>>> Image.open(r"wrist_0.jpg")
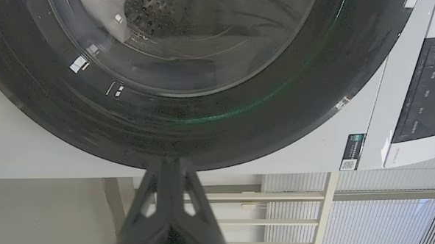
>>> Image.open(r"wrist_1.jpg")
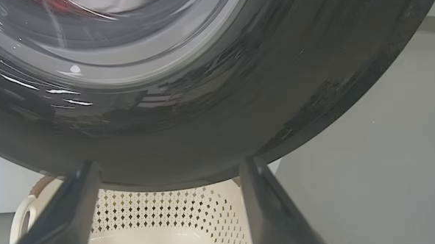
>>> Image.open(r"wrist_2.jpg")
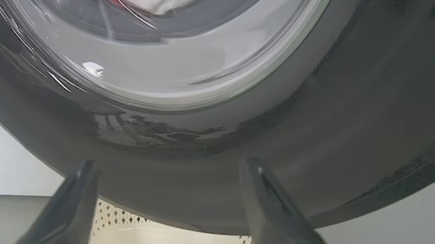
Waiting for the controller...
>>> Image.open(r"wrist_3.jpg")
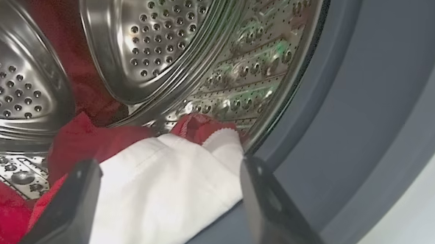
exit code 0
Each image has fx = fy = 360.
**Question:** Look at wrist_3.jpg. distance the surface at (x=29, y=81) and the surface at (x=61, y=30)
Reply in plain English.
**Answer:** Estimated: 68 millimetres.

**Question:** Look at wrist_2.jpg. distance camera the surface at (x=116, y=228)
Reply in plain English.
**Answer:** I'd say 549 millimetres.

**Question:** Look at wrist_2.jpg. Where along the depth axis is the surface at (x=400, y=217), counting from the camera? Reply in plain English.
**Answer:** Its depth is about 677 millimetres.

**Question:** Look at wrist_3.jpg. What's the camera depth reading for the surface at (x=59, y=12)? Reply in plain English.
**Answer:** Roughly 350 millimetres.

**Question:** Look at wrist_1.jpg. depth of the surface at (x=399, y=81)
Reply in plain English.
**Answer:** Roughly 1045 millimetres.

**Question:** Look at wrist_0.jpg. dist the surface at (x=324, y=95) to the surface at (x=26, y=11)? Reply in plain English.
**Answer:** 329 millimetres

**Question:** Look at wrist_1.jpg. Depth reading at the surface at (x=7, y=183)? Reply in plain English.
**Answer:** The camera is 481 millimetres from the surface at (x=7, y=183).

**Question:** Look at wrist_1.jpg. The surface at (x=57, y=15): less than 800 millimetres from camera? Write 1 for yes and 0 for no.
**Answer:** 1

